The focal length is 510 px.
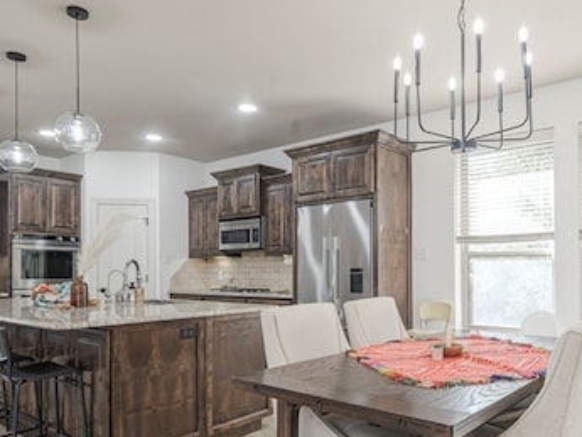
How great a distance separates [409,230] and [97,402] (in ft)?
10.8

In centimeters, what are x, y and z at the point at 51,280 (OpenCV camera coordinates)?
(-301, 82, 675)

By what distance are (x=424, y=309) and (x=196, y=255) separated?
3.66 m

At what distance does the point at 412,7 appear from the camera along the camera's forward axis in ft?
10.2

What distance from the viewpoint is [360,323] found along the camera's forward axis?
9.52 feet

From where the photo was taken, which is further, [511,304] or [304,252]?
[304,252]

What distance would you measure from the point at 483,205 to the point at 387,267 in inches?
42.8

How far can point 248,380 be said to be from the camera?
1.98 metres

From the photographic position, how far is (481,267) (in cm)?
469

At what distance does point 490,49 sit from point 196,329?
2.80 meters

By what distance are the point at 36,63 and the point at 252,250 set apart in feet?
10.5

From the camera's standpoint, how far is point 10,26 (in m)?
3.55

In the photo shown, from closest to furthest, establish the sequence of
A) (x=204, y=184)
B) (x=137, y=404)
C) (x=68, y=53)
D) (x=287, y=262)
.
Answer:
(x=137, y=404)
(x=68, y=53)
(x=287, y=262)
(x=204, y=184)

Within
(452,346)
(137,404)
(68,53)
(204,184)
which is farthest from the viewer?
(204,184)

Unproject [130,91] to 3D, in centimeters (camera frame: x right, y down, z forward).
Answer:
(-140, -110, 482)

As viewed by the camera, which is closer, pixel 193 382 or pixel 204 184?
pixel 193 382

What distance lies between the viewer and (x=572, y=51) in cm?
362

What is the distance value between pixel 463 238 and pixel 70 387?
11.5 ft

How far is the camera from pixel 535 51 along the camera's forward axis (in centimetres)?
363

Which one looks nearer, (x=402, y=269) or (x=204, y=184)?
(x=402, y=269)

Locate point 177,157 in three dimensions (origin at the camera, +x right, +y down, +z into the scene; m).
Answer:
(-1.57, -0.83, 7.54)

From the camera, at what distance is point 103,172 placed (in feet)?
23.6

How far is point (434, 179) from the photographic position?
4.99 meters
